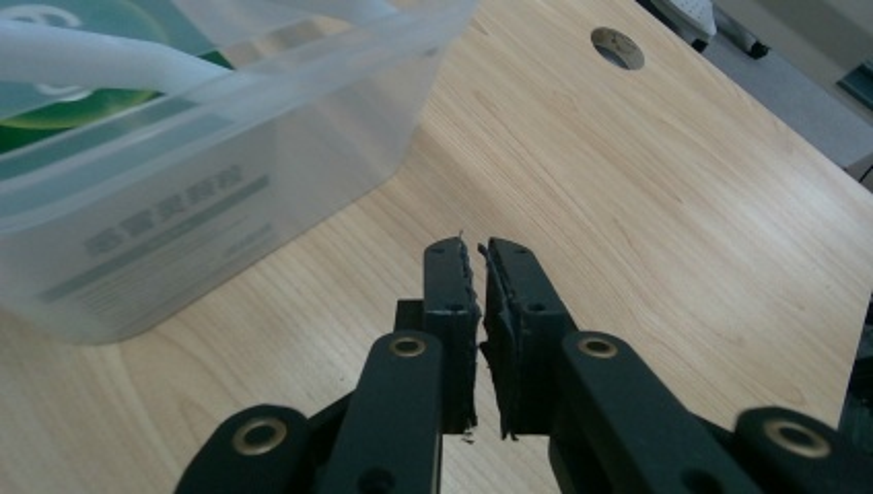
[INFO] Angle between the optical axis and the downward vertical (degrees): 33°
